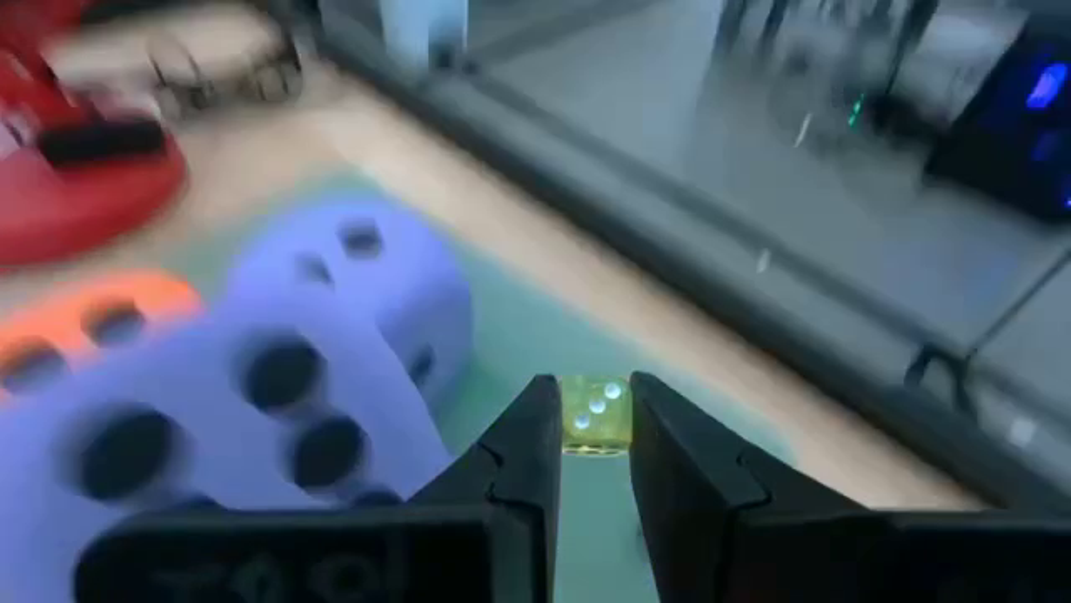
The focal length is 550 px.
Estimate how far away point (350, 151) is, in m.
0.41
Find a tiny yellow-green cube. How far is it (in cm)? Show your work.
Pixel: (589, 412)
Opposite edges: (595, 377), (595, 454)
Span in pixels = 454 - 377 = 77 px
Real span ≈ 1.4 cm
Depth = focal length · real span / span in pixels = 550 · 1.4 / 77 = 10.0 cm
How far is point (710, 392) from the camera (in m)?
0.29
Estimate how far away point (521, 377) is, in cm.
28.9
